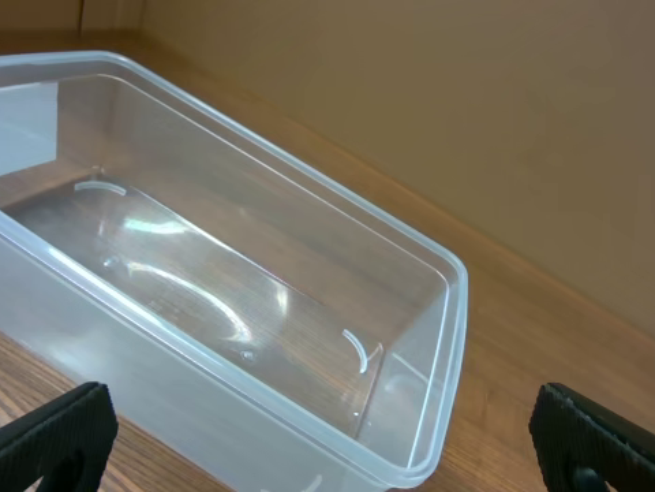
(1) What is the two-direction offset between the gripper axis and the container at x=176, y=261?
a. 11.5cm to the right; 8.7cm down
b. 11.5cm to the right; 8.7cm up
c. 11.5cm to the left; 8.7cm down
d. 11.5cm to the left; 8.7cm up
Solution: c
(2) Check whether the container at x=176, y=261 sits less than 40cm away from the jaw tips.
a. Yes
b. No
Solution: a
